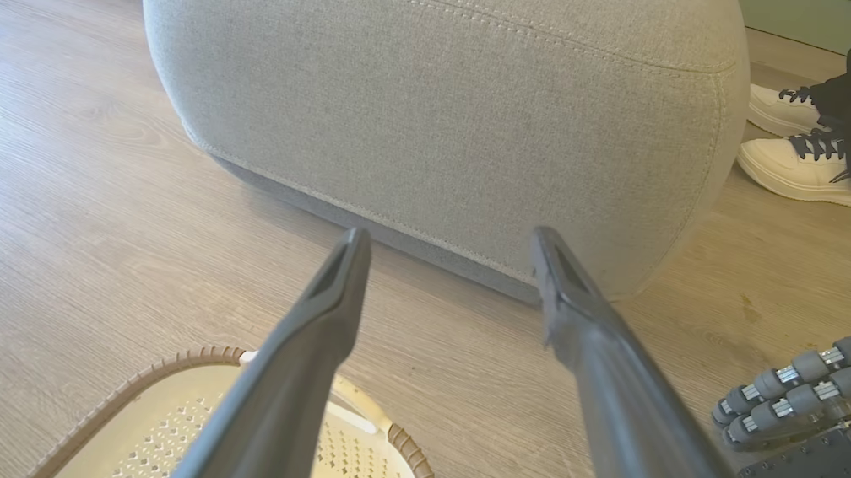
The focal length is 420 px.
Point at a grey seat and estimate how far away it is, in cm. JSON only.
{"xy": [449, 67], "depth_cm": 30.0}
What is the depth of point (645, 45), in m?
0.273
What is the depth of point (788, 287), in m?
0.595
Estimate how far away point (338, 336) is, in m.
0.082
